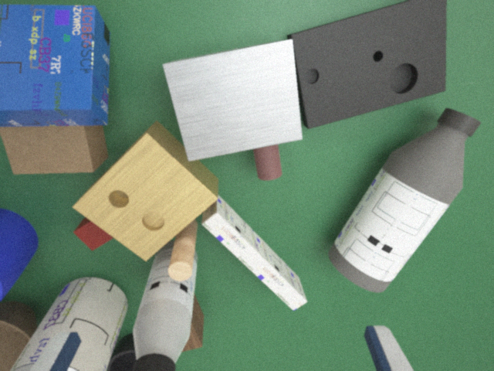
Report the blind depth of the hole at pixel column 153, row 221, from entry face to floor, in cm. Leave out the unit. 0.6
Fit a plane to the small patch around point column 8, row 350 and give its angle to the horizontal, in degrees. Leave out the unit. 60
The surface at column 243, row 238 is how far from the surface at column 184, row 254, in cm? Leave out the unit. 5.8
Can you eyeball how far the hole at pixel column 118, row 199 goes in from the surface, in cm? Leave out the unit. 1.9
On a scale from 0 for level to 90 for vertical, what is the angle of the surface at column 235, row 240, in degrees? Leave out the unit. 0
